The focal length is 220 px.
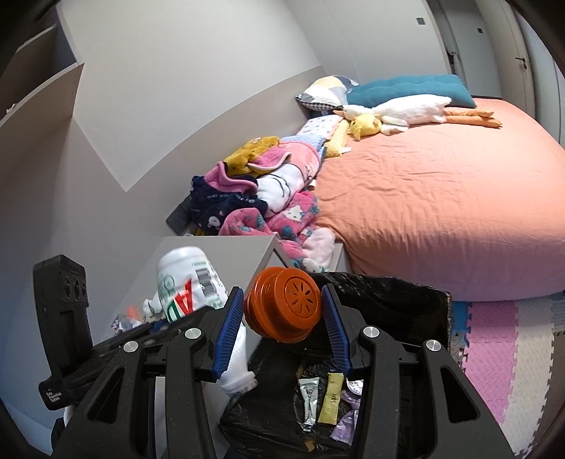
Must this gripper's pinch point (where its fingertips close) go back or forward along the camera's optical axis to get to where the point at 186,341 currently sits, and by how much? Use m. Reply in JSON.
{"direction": "back", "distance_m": 0.061}

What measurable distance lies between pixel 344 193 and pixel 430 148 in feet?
1.776

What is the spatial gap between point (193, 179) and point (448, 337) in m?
0.799

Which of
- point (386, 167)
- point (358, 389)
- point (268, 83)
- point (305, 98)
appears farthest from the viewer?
point (305, 98)

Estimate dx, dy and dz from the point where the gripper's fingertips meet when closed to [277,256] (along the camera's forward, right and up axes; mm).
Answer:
(306, -12, 0)

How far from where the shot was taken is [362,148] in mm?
1076

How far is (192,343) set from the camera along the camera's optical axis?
67mm

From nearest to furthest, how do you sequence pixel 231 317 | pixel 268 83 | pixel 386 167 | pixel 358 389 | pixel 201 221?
pixel 231 317 → pixel 358 389 → pixel 201 221 → pixel 386 167 → pixel 268 83

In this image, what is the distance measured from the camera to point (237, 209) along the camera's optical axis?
0.638 m

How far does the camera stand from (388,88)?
1213mm

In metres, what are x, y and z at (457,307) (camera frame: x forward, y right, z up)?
(0.679, 0.754, -0.303)

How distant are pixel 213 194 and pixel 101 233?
1.311 feet

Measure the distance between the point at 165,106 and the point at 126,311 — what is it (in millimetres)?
751

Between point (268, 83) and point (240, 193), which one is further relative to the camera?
point (268, 83)

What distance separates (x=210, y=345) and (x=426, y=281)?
812 millimetres

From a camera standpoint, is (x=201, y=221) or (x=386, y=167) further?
(x=386, y=167)

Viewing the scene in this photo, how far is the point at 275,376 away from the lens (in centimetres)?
39.2

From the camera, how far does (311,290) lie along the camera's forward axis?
4.70 inches

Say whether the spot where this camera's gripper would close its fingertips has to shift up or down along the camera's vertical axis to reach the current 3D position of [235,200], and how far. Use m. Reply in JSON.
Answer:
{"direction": "up", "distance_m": 0.149}

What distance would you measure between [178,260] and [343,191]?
814 millimetres

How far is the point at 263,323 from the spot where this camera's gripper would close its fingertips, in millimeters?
31

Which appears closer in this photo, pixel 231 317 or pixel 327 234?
pixel 231 317

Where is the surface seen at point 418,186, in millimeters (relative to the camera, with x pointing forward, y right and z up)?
(714, 530, 200)

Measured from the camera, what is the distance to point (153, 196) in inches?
25.95

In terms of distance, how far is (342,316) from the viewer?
8.7 centimetres

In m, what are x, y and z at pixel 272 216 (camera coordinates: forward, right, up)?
(0.754, -0.038, 0.072)

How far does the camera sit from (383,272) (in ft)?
2.438
